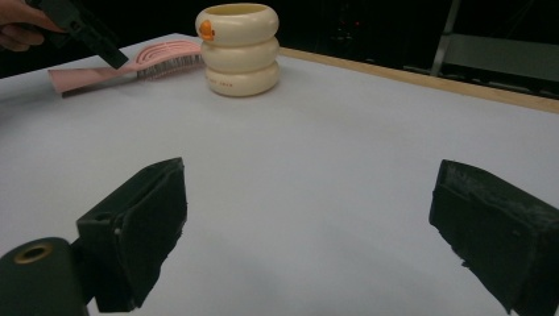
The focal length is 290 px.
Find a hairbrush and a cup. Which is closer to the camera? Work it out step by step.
Hairbrush: at (169, 57), depth ≈ 43.1 cm
Cup: at (237, 26), depth ≈ 31.8 cm
Depths: 31.8 < 43.1
Closer to the camera: cup
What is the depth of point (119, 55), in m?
0.374
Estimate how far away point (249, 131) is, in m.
0.309
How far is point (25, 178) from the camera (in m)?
0.257
